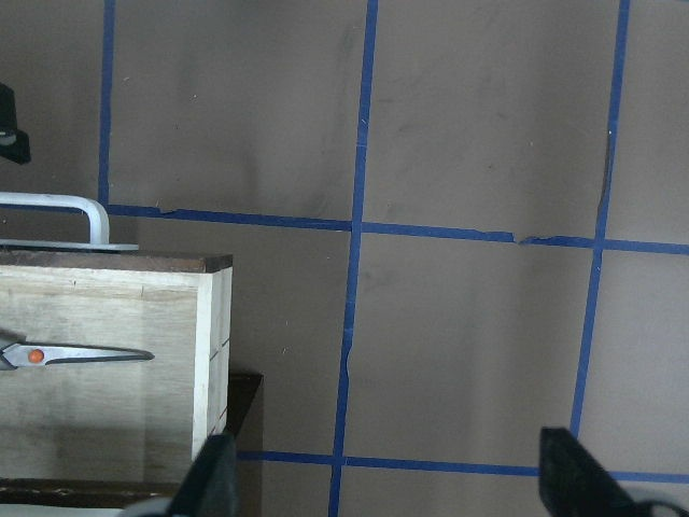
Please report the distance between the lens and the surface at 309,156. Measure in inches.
The camera is 19 inches from the surface at 309,156.
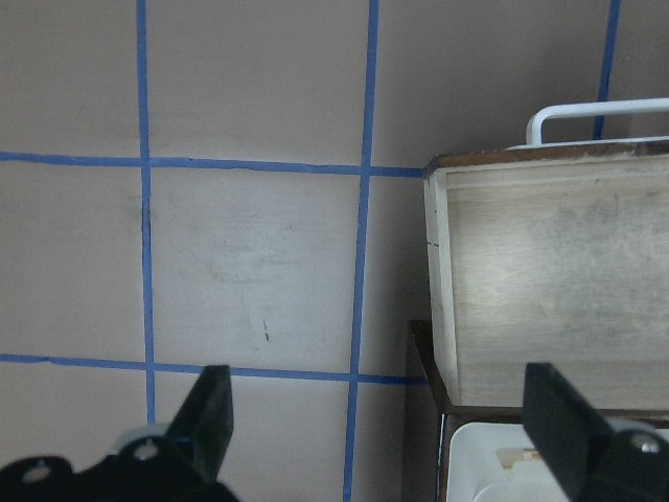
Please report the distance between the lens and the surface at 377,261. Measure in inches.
The camera is 21 inches from the surface at 377,261.
